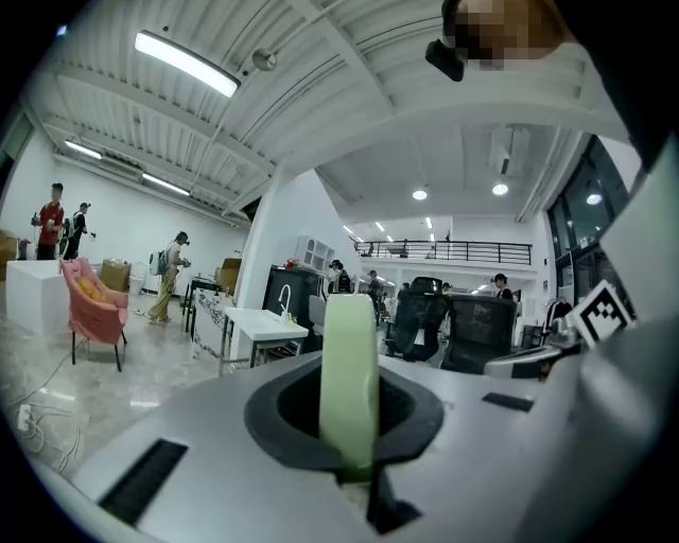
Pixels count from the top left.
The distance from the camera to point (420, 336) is 1.40 m.
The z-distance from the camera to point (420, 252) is 6.20 m.
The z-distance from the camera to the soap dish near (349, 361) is 0.07 m.
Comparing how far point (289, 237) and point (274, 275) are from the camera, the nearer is point (274, 275).
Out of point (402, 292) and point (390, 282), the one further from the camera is point (390, 282).
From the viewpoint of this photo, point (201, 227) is 3.41 m away.
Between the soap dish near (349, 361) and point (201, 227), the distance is 5.07 m.
